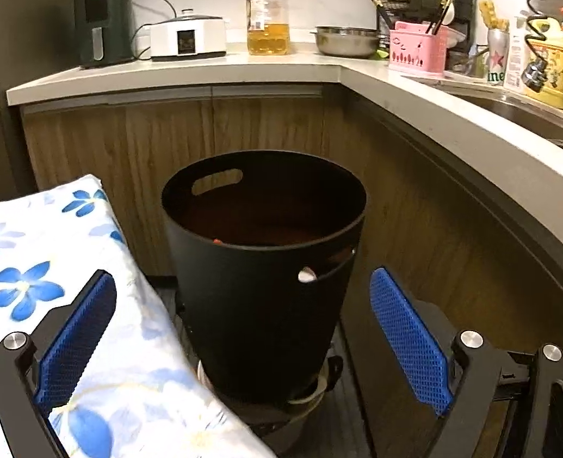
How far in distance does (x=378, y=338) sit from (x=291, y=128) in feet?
1.900

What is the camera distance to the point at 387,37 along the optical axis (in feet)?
3.494

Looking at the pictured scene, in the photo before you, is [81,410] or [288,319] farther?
[288,319]

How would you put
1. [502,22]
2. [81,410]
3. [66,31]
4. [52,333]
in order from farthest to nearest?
[66,31], [502,22], [81,410], [52,333]

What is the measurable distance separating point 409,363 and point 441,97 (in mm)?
467

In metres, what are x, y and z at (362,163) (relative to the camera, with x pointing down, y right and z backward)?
(-0.151, 0.193, -0.761)

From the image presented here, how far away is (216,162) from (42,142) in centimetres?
75.2

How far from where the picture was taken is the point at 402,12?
1.062 m

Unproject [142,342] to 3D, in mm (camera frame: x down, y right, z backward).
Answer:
(104, -118, -262)

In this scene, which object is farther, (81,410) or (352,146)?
(352,146)

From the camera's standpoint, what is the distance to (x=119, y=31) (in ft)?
3.033

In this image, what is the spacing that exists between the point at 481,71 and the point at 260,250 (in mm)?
1072

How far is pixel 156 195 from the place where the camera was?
92.9cm

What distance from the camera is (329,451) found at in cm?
70.0

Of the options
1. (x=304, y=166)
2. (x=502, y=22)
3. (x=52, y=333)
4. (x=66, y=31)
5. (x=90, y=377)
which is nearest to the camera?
(x=52, y=333)

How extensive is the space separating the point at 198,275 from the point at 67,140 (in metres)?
0.800

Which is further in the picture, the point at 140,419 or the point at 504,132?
the point at 504,132

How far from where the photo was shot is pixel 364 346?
2.544 ft

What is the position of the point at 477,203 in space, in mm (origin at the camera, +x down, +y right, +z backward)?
(-22, 240, -353)

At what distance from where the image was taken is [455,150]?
0.346 metres

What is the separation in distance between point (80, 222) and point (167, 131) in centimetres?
48.7

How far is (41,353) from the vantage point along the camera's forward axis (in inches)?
2.58

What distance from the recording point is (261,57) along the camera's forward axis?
936mm
